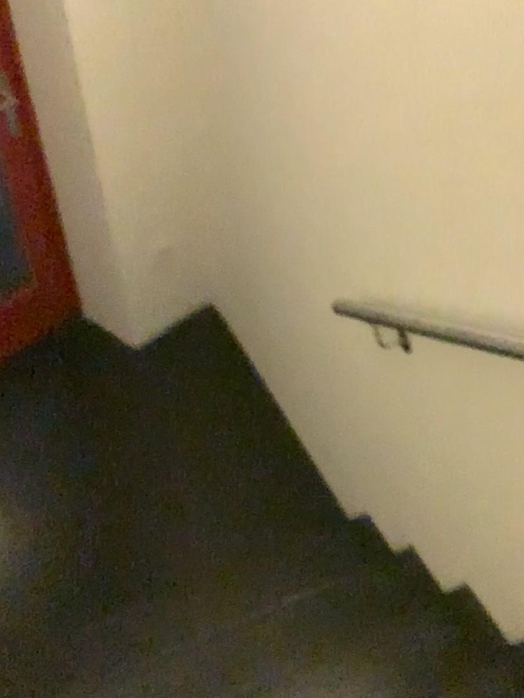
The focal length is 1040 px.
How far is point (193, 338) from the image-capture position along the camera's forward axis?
4073 mm

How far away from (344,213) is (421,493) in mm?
749

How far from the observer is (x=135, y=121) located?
347cm

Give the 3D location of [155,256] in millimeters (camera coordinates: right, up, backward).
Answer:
(-385, 335, -3802)

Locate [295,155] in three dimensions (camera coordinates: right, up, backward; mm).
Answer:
(90, 518, -2775)

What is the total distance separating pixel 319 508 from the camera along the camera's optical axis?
3.38 meters

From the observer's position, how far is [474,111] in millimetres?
1806

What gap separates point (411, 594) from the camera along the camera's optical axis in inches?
107

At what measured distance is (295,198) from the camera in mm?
2890

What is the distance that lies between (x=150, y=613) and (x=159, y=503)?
527 millimetres

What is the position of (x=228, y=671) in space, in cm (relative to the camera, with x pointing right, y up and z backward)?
(-8, -81, -259)

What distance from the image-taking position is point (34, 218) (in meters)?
3.80

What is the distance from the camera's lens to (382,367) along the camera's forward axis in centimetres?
264

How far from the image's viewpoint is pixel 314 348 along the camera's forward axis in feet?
10.3
